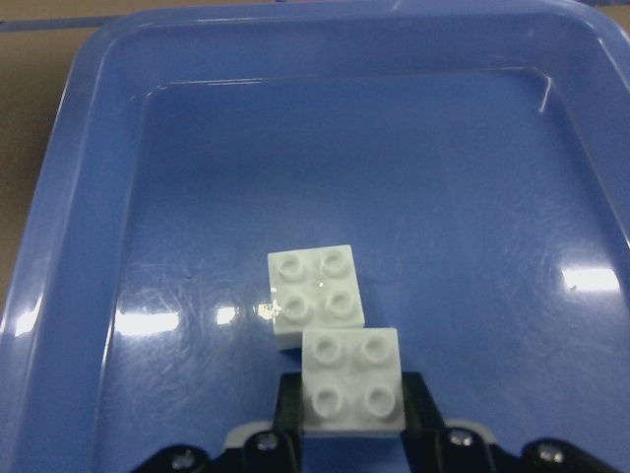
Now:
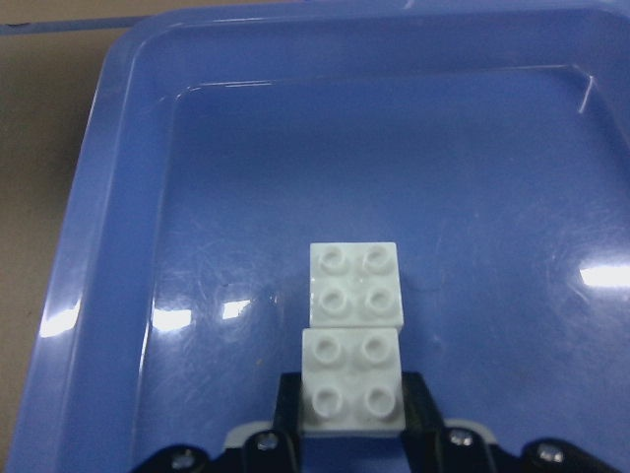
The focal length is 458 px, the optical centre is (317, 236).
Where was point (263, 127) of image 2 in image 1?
[231, 125]
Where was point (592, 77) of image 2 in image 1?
[550, 78]
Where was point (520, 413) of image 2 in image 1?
[469, 398]
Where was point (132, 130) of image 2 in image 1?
[100, 127]
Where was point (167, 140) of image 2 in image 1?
[137, 137]
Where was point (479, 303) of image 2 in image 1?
[434, 294]
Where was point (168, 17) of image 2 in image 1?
[138, 17]
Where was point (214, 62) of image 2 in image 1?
[183, 61]
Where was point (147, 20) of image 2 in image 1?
[117, 20]
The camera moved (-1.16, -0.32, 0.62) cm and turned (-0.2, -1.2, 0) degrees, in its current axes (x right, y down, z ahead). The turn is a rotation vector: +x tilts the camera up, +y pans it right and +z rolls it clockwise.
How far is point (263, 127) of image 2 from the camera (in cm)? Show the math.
In image 1: (231, 125)
Lens distortion: small
With the camera's turn undone = (231, 125) rotated by (0.2, 1.2, 0) degrees = (241, 124)
Parallax in x = 241 - 263 = -22 px
Pixels from centre = 241 - 317 = -76 px
Depth = (focal length * move right - pixels from centre * move ahead) / parallax = (458 * (-1.16) - (-76) * 0.62) / (-22) = (-531.28 - (-47.12)) / (-22) = -484.16 / (-22) = 22.0 cm
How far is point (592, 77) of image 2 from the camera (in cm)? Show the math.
In image 1: (550, 78)
Lens distortion: small
With the camera's turn undone = (550, 78) rotated by (0.2, 1.2, 0) degrees = (563, 74)
Parallax in x = 563 - 592 = -29 px
Pixels from centre = 563 - 317 = 246 px
Depth = (focal length * move right - pixels from centre * move ahead) / parallax = (458 * (-1.16) - 246 * 0.62) / (-29) = (-531.28 - 152.52) / (-29) = -683.8 / (-29) = 23.6 cm
